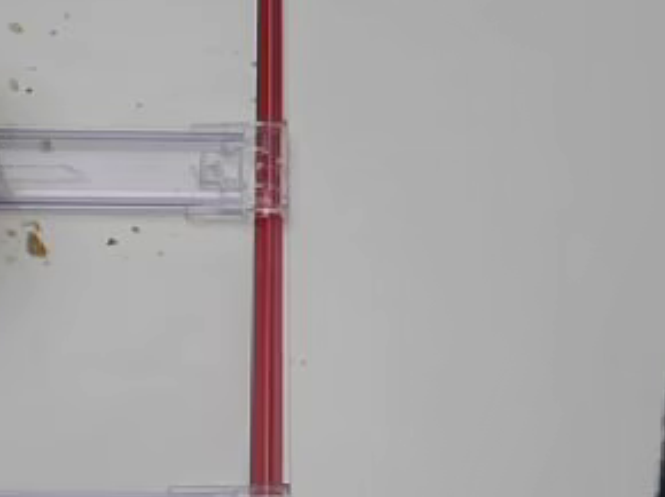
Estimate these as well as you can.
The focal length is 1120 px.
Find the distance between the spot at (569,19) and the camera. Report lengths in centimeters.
42.9 centimeters

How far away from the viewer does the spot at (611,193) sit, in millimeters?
389 millimeters

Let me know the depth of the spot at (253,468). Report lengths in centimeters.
33.7 centimeters

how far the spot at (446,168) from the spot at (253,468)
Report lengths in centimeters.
12.4 centimeters

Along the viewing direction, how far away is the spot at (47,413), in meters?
0.342 meters

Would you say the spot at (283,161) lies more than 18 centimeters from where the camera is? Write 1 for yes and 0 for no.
1

